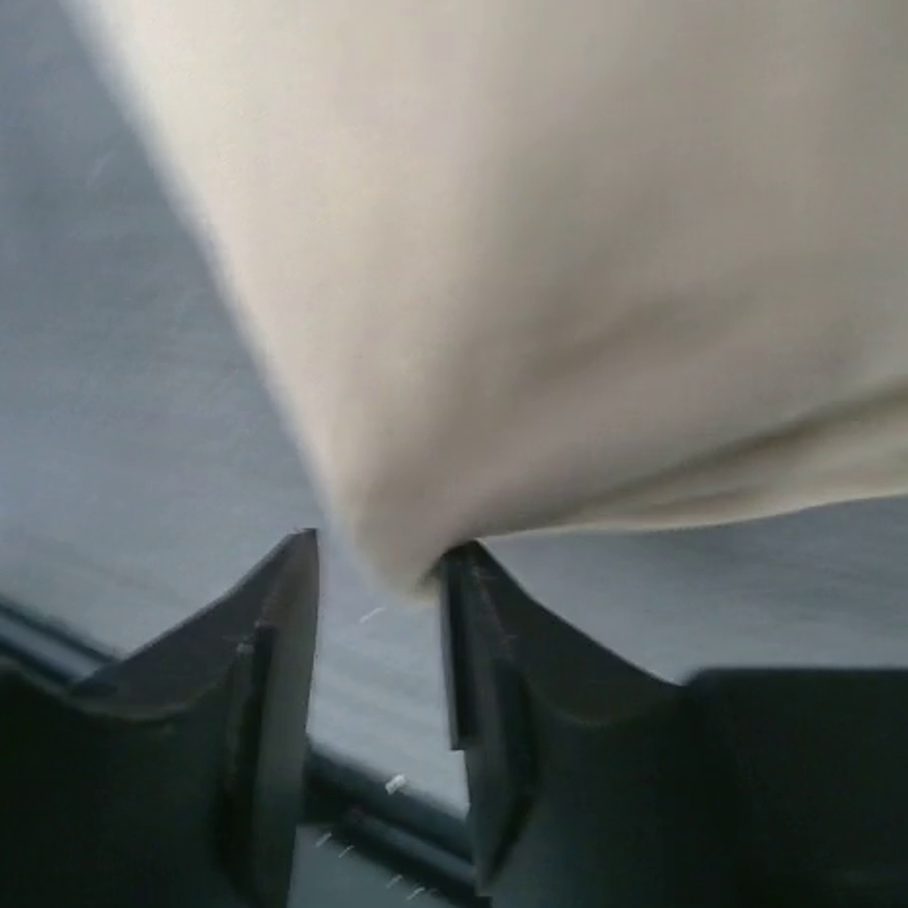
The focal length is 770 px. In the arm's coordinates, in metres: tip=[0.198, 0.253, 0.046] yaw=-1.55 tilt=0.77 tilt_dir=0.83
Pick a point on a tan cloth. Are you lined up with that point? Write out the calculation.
Tan cloth: pixel (612, 264)
Spot straight below the gripper: (459, 508)
Error right in the picture ≈ 0.027 m
Error up in the picture ≈ 0.055 m
Picture right, in the arm's axes = (cos(yaw), sin(yaw)) = (cos(-1.55), sin(-1.55)) = (0.021, -1.000)
Picture up, in the arm's axes = (-sin(yaw), cos(yaw)) = (1.000, 0.021)
Move = error right · picture right + error up · picture up = 0.027 · (0.021, -1.000) + 0.055 · (1.000, 0.021) = (0.056, -0.026) m
Goal = tip + move = (0.198, 0.253) + (0.056, -0.026) = (0.254, 0.227) m
Length of the move = √(0.056² + (-0.026)²) = 0.062 m
Lined up (within 0.02 m)? 0.062 ≥ 0.02, so no
